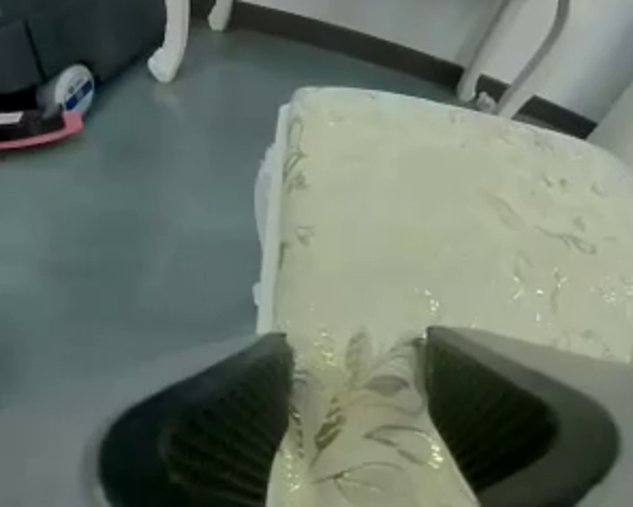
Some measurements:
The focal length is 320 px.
depth reading for point 120,264 (mm): 530
depth reading for point 238,309 (mm): 546
depth reading for point 433,22 (mm): 860
depth reading for point 595,90 (mm): 929
depth reading for point 178,287 (mm): 538
depth reading for point 210,71 (mm): 807
point 238,309 / point 120,264 distance (mm): 217
depth reading for point 217,178 (mm): 650
